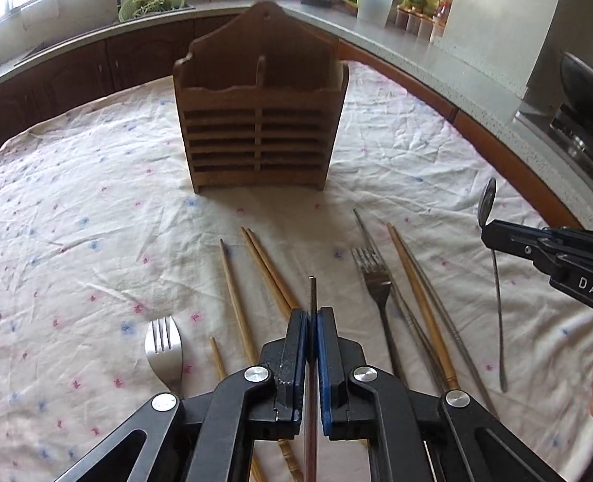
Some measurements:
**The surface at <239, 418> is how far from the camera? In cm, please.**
6.3

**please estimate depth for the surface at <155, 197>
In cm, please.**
29.6

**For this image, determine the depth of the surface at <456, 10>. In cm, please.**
63.3

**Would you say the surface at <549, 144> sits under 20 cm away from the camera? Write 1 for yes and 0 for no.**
0

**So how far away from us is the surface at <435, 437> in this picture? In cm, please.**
6.2

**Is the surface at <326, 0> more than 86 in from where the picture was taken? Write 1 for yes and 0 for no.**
0

